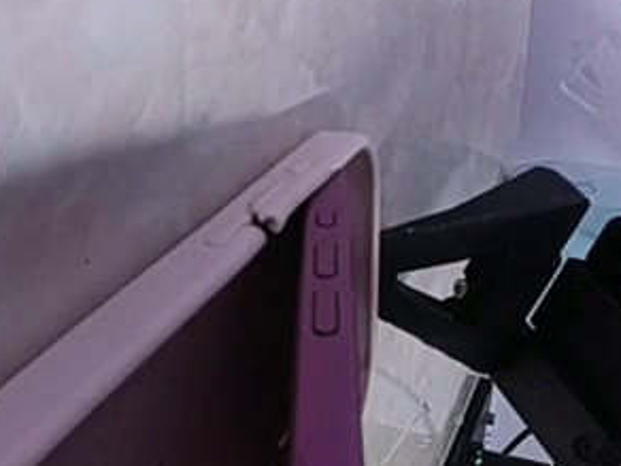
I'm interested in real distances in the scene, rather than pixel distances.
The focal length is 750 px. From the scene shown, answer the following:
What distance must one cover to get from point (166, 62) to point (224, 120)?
0.80 inches

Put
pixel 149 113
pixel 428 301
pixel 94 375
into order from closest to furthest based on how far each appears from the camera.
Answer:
pixel 94 375, pixel 149 113, pixel 428 301

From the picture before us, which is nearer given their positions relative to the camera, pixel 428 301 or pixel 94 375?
pixel 94 375

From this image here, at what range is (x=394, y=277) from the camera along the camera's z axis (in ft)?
0.628

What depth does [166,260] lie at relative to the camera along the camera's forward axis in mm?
105

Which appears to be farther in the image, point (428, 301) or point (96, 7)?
point (428, 301)

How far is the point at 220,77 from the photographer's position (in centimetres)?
11.9

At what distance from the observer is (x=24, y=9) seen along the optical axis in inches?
2.96

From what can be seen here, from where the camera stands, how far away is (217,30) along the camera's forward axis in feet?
0.377

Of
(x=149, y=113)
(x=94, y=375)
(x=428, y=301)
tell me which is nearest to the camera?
(x=94, y=375)

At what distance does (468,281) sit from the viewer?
8.70 inches

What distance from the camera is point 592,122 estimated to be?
58.2 centimetres

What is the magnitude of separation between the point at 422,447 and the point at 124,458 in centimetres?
28.8

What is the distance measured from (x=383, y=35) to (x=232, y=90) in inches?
3.28

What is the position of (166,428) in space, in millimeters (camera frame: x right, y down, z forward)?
(-21, 28, 106)

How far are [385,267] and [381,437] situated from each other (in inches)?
4.41

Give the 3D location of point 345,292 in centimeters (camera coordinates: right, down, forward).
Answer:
(0.5, 0.8, 9.9)

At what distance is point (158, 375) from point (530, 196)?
0.451 ft

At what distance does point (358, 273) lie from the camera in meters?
0.112

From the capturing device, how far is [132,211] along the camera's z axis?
10.2cm

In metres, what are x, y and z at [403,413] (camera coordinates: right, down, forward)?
(0.039, 0.075, 0.304)
